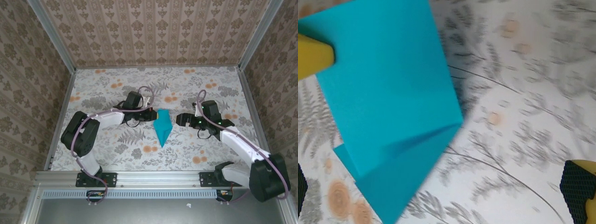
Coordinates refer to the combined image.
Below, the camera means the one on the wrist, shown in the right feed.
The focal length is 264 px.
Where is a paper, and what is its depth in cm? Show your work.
Pixel: (388, 94)
Endpoints: (333, 119), (452, 81)
Apparent size = √((452 - 333)² + (119 - 81)²) = 125 px
Physical size ≈ 9.5 cm
Distance from the camera = focal length · physical size / apparent size = 264 · 9.5 / 125 = 20.1 cm
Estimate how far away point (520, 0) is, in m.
0.193
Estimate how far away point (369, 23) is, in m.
0.186
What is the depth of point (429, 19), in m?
0.183
